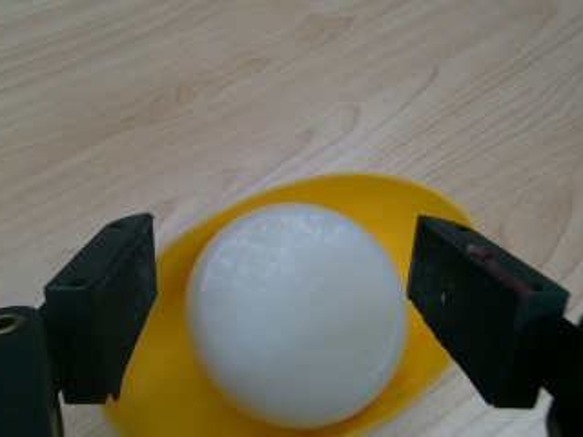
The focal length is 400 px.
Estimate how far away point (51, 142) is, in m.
0.204
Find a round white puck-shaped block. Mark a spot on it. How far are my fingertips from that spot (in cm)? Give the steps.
Where the fingertips would meet: pixel (280, 241), depth ≈ 11.2 cm
Round white puck-shaped block: pixel (296, 295), depth ≈ 10.6 cm
Ahead = object depth - fingertip depth = 10.6 - 11.2 = -0.6 cm
Right of the fingertips ≈ 0.4 cm
Down from the fingertips ≈ 1.4 cm
Distance = √(ahead² + right² + down²) = √((-0.6)² + 0.4² + 1.4²) = 1.6 cm
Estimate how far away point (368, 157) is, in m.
0.209
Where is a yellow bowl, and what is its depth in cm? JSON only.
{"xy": [170, 405], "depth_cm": 11.5}
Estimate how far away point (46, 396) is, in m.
0.050
